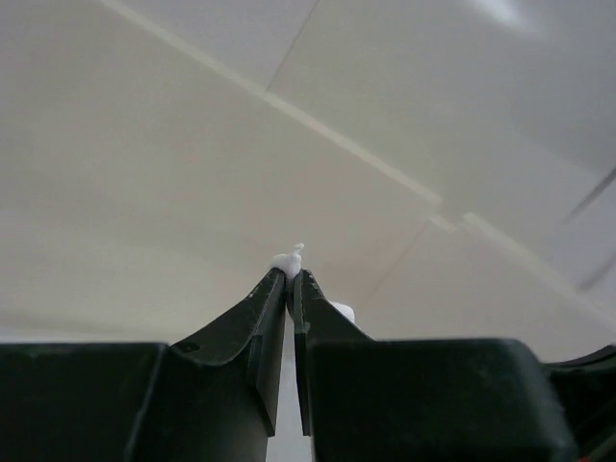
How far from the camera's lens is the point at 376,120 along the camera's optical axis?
702 millimetres

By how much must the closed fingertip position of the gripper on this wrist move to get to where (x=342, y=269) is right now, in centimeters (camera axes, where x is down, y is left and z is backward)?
(6.1, -10.3, -74.7)

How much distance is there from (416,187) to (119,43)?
24.82 inches

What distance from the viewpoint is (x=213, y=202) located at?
2.135 feet

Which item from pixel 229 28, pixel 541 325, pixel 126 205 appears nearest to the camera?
pixel 229 28

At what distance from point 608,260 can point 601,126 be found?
839 mm

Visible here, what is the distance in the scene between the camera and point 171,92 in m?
0.526

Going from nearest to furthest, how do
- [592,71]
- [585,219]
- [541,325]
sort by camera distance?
[541,325] → [592,71] → [585,219]

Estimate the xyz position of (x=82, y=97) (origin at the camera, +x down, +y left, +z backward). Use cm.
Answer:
(-18.1, 28.5, -48.4)

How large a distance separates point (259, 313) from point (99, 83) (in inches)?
20.10

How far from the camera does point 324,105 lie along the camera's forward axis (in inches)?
25.22

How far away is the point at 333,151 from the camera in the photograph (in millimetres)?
696

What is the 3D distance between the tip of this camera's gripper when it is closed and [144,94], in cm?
47.0

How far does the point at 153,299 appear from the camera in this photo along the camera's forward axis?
2.349 feet

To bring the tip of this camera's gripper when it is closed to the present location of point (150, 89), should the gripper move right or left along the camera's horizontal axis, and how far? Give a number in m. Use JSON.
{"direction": "left", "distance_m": 0.202}

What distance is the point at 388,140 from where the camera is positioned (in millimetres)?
739

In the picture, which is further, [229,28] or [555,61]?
[555,61]

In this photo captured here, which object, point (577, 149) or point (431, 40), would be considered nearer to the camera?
point (431, 40)

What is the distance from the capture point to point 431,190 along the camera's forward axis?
0.874 meters

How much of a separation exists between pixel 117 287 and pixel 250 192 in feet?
0.958

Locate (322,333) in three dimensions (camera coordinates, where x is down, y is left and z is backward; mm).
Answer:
(22, -5, -83)

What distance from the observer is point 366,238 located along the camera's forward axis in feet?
2.855

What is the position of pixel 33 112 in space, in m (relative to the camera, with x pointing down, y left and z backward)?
(-0.158, 0.340, -0.472)

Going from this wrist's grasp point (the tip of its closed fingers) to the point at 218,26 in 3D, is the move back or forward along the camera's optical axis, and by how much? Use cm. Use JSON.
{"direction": "forward", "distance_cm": 36.3}

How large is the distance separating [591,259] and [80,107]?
1820 millimetres

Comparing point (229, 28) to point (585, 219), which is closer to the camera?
point (229, 28)

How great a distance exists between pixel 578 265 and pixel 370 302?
104.4 centimetres
